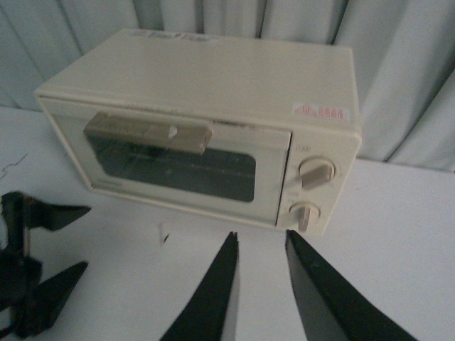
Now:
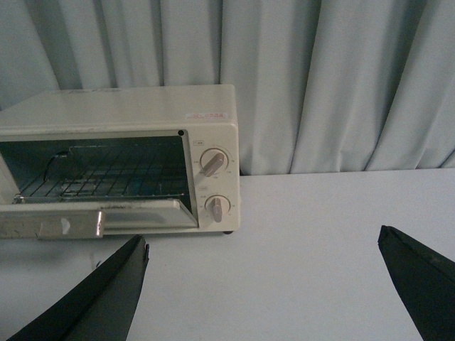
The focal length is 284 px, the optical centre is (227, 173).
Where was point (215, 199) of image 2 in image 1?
[304, 208]
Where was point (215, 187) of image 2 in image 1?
[308, 195]
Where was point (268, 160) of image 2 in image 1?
[366, 143]
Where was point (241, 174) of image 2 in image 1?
hidden
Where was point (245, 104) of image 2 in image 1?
[360, 76]
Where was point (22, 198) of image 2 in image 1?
[96, 161]
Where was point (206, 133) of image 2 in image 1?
[317, 139]
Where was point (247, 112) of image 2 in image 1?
[359, 86]
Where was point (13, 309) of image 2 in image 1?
[88, 269]
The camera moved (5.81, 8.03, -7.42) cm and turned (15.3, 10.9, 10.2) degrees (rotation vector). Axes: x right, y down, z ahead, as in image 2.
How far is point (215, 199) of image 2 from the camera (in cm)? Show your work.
Match in image 1: (304, 208)
Lens distortion: small
Corrected for the turn = (304, 208) rotated by (-15.3, -10.9, -10.2) degrees = (263, 276)
Shift in y = 276 − 199 = 77 px
Pixels from centre = 276 − 173 = 103 px
Depth = (focal length × move down − pixels from centre × move ahead) / shift = (284 × 8.03 − 103 × (-7.42)) / 77 = (2280.52 − (-764.26)) / 77 = 3044.78 / 77 = 39.5 cm
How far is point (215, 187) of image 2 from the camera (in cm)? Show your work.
Match in image 1: (308, 195)
Lens distortion: small
Corrected for the turn = (308, 195) rotated by (-15.3, -10.9, -10.2) degrees = (264, 262)
Shift in y = 262 − 187 = 75 px
Pixels from centre = 262 − 173 = 89 px
Depth = (focal length × move down − pixels from centre × move ahead) / shift = (284 × 8.03 − 89 × (-7.42)) / 75 = (2280.52 − (-660.38)) / 75 = 2940.9 / 75 = 39.2 cm
